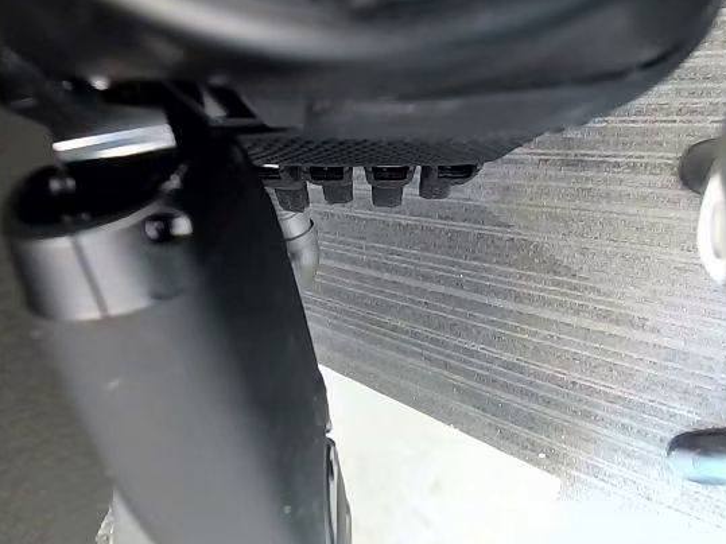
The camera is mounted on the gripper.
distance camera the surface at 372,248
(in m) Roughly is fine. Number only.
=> 0.79
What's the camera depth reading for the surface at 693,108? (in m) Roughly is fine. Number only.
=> 0.48
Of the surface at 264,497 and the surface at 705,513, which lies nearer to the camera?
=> surface at 264,497
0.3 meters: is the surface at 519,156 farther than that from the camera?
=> Yes
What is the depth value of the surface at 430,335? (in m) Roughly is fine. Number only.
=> 0.74
